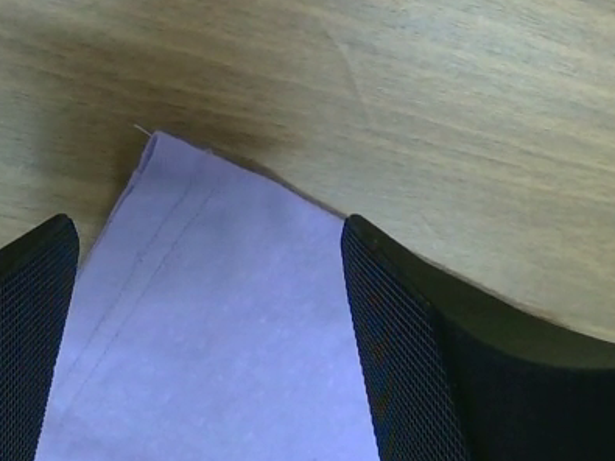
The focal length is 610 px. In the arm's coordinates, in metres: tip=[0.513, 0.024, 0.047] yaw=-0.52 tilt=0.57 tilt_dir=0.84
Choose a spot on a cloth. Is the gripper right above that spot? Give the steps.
Cloth: at (207, 401)
Where the gripper would land: (197, 191)
Gap right in the picture: about 0.001 m
Gap up in the picture: about -0.077 m
Picture right, in the arm's axes = (cos(yaw), sin(yaw)) = (cos(-0.52), sin(-0.52)) = (0.868, -0.497)
Picture up, in the arm's axes = (-sin(yaw), cos(yaw)) = (0.497, 0.868)
Move = gap right * picture right + gap up * picture up = 0.001 * (0.868, -0.497) + (-0.077) * (0.497, 0.868) = (-0.037, -0.067) m
New position = tip + move = (0.513, 0.024) + (-0.037, -0.067) = (0.476, -0.043) m
Length of the move = sqrt((-0.037)^2 + (-0.067)^2) = 0.077 m
Lined up (within 0.02 m)? 0.077 >= 0.02, so no
